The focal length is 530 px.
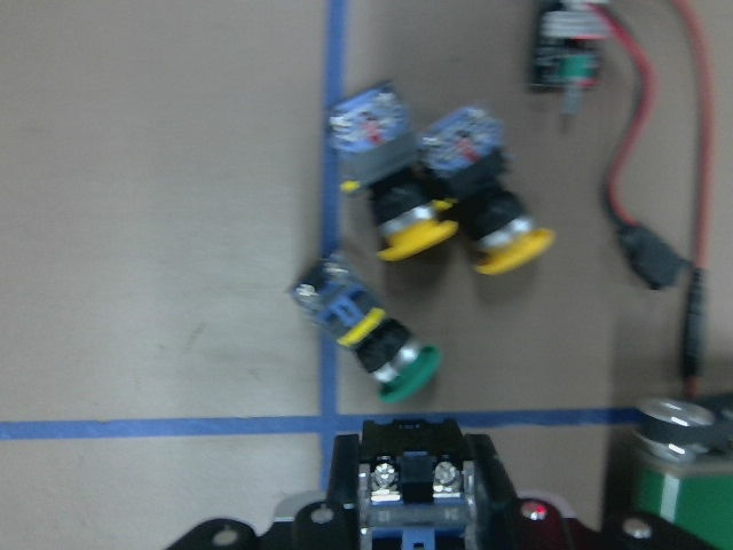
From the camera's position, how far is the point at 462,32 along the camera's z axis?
28.5 centimetres

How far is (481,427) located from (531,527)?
0.21 meters

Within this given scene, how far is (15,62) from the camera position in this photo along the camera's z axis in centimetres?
27.3

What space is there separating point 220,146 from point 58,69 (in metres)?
0.09

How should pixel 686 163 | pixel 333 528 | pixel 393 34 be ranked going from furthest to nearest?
pixel 686 163 → pixel 393 34 → pixel 333 528

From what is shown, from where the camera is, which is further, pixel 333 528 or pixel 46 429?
pixel 46 429

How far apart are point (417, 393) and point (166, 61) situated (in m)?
0.23

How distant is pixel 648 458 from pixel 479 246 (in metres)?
0.13

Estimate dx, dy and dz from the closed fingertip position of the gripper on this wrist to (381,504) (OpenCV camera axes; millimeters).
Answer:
(-10, -8, -44)

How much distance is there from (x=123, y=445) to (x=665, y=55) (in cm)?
37.7

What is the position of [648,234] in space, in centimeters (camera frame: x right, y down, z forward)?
(15.8, -2.4, 30.0)

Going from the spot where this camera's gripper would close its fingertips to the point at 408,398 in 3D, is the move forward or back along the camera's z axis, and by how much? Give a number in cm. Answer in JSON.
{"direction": "forward", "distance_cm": 15.0}

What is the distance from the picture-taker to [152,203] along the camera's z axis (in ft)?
0.94

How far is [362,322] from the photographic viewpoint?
27.1cm

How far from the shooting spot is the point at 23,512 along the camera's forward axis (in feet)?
0.99

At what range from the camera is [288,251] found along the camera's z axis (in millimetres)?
295

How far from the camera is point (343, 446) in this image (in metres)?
0.14

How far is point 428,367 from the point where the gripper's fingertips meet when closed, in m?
0.12

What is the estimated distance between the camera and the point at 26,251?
285 mm

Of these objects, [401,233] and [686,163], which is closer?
[401,233]

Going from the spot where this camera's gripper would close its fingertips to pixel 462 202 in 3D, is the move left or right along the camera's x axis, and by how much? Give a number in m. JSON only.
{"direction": "right", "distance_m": 0.036}

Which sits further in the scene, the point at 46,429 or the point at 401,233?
the point at 46,429

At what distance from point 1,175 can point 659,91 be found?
362 millimetres

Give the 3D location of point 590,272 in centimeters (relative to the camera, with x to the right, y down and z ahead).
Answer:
(12.8, -0.3, 30.8)

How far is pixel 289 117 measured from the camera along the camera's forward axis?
286 mm

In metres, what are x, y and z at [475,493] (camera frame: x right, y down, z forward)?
(0.024, 0.049, 0.120)

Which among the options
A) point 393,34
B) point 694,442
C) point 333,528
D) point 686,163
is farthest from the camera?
point 686,163
